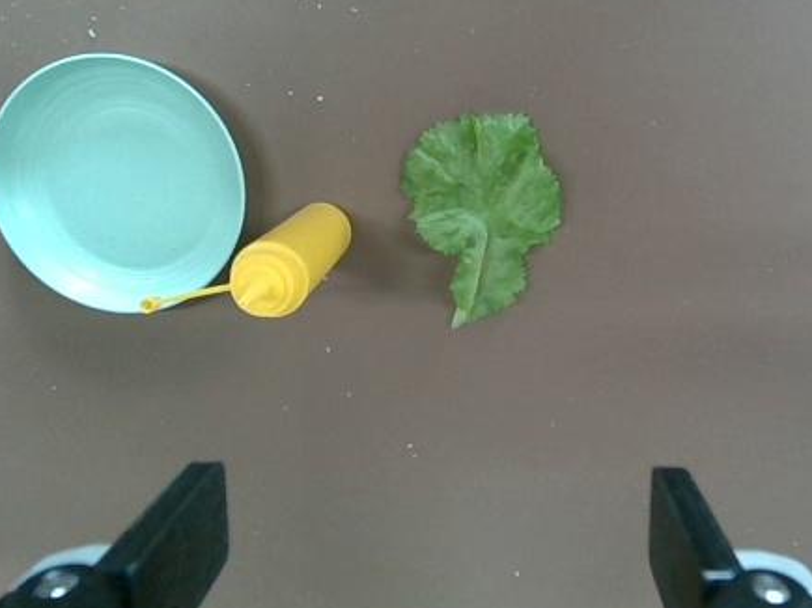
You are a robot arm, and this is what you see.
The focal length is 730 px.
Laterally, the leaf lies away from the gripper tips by 0.3 cm right.
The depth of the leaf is 54.6 cm.
